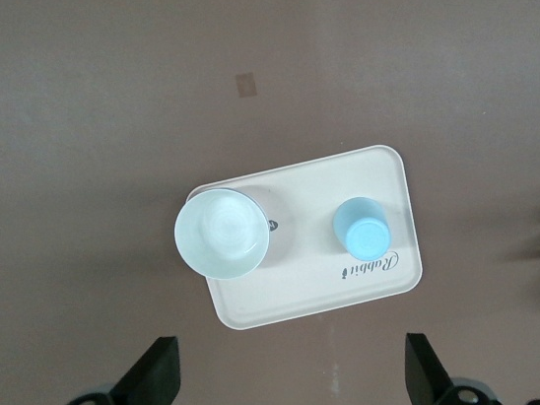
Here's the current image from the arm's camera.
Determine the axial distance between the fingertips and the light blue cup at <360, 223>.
Around 295 millimeters to go.

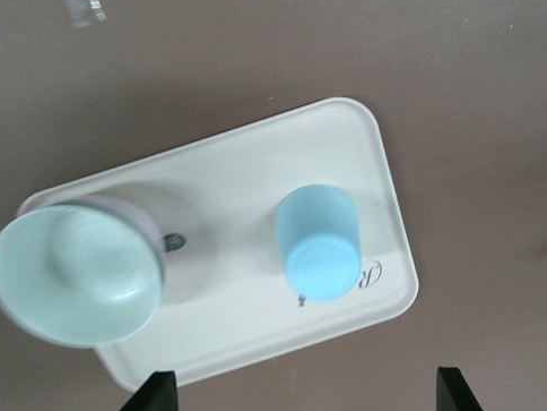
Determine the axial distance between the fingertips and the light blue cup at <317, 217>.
Around 169 millimeters to go.

